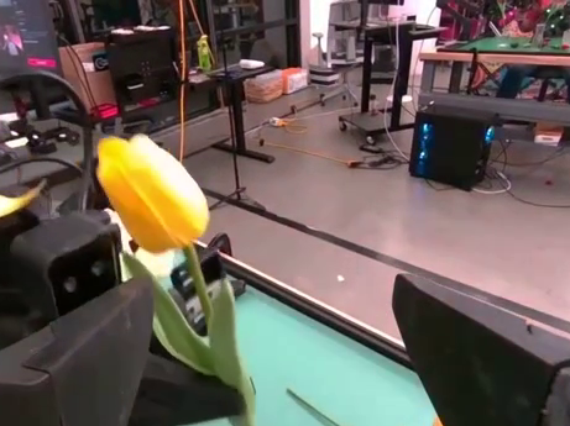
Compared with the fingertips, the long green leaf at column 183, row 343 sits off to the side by 39 mm left.
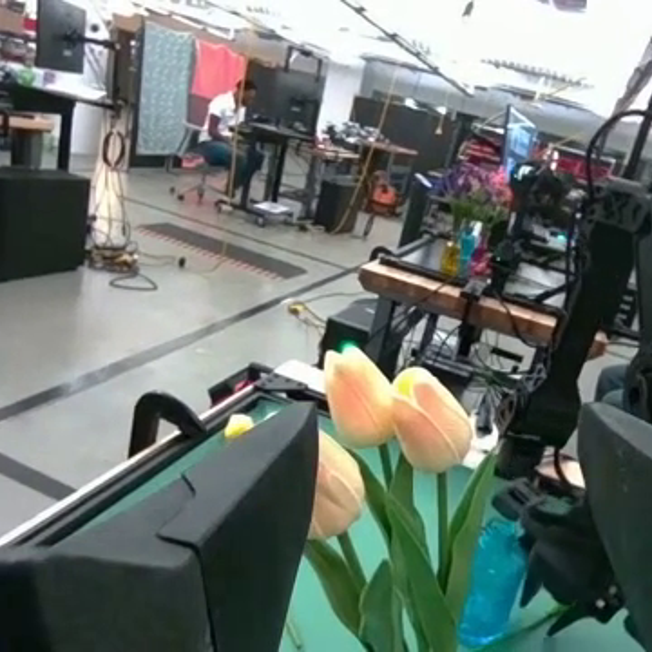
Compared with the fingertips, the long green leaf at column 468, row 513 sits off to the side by 21 mm right.
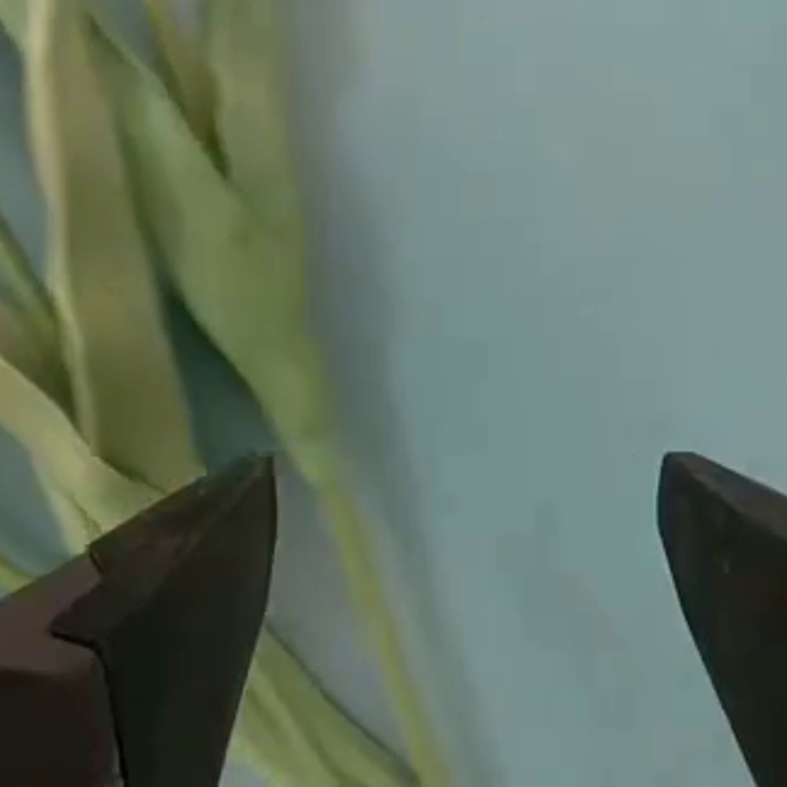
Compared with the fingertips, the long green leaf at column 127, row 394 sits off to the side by 58 mm left.
